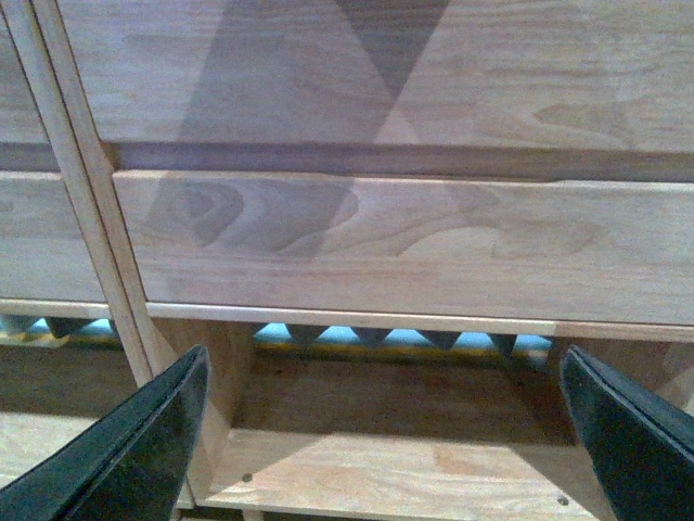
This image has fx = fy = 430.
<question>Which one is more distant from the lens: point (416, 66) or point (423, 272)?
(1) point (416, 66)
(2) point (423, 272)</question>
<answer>(2)</answer>
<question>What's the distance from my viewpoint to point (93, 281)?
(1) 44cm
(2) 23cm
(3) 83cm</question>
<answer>(1)</answer>
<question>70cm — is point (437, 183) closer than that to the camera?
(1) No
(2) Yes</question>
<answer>(2)</answer>
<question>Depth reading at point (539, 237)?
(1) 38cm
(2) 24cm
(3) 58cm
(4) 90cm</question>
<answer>(1)</answer>
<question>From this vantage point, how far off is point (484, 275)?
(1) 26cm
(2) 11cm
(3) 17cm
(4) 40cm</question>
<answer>(4)</answer>
